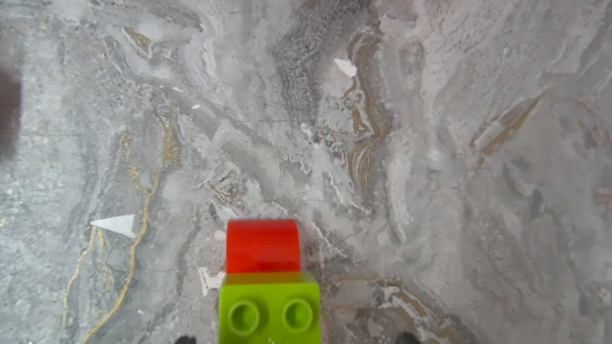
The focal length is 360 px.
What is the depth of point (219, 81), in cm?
17.5
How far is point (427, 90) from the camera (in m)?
0.190
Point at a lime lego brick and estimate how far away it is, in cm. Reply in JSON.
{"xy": [267, 302], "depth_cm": 10.8}
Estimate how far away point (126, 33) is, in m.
0.171
